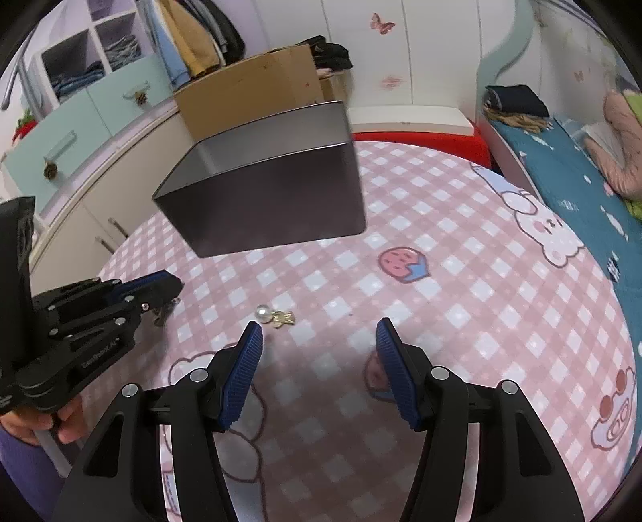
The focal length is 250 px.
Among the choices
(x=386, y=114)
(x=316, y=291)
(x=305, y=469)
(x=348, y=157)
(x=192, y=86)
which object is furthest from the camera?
(x=386, y=114)

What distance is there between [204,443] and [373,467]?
81mm

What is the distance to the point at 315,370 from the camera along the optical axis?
121mm

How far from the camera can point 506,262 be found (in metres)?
0.127

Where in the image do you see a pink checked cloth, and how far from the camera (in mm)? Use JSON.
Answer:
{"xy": [441, 281], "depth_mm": 133}

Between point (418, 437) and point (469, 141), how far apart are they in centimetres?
119.9

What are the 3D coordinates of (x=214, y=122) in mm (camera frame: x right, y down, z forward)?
(-361, -511, 714)

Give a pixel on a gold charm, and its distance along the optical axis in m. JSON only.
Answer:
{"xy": [276, 315], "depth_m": 0.144}

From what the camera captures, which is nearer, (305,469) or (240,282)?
(305,469)

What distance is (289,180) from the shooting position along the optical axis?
0.135m

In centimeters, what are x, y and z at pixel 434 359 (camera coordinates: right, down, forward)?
(5.9, 4.6, 10.9)

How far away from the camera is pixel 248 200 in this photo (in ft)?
0.483

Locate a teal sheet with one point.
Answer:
(582, 193)

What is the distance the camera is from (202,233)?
0.563 ft

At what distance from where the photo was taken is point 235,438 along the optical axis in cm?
10.5

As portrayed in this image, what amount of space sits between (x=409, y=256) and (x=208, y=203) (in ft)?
0.440

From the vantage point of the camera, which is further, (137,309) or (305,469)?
(137,309)

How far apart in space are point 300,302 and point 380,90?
1.415 m

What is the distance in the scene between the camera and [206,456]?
0.043m

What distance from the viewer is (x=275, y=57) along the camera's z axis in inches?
19.90
